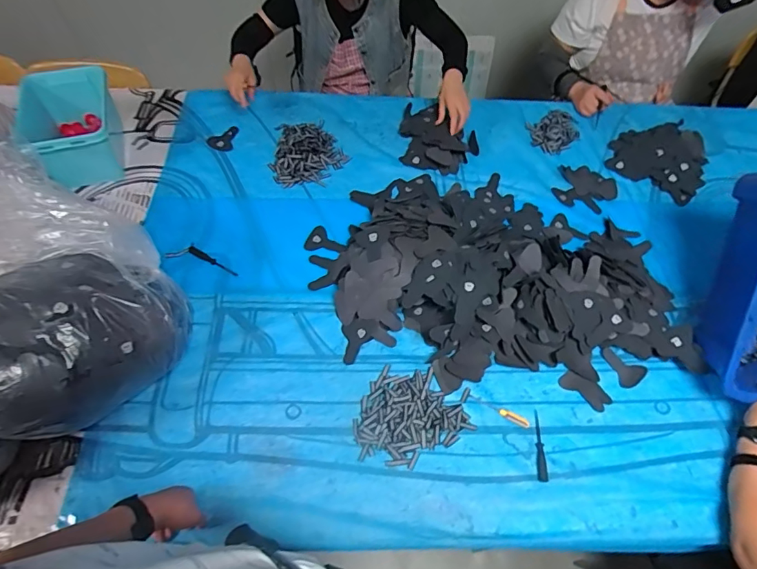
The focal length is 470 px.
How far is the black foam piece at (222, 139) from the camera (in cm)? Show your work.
Edges: (206, 143), (238, 128)
True span ≈ 10.7 cm
Span in the image = √((238 - 206)² + (143 - 128)²) = 35 px
Distance = focal length · true span / span in the image = 470 · 10.7 / 35 = 143.7 cm
